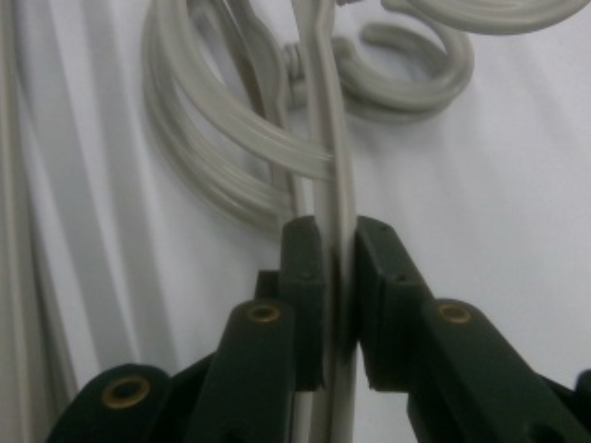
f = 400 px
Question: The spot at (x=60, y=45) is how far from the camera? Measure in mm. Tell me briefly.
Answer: Roughly 167 millimetres from the viewpoint.

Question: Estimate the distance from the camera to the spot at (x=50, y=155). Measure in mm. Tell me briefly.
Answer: Its depth is about 154 millimetres.

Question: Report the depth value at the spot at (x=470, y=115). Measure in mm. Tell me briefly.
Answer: About 191 millimetres from the camera.

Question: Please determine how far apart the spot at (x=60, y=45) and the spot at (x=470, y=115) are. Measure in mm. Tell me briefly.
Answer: 185 millimetres or so.

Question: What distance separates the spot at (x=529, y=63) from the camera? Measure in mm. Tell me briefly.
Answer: 205 millimetres, roughly.

